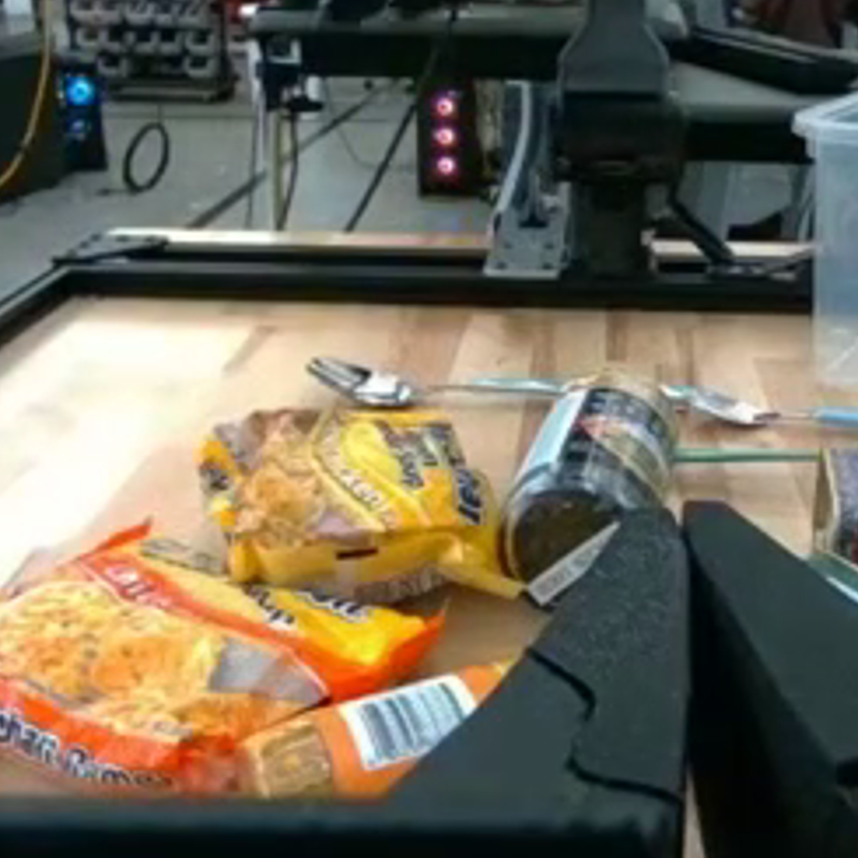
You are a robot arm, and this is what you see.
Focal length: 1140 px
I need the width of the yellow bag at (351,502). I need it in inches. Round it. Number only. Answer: 4
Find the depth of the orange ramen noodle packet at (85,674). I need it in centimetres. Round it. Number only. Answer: 33
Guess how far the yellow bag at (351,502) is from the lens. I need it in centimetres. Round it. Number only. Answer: 41
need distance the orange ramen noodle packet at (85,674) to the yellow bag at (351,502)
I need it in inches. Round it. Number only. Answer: 4
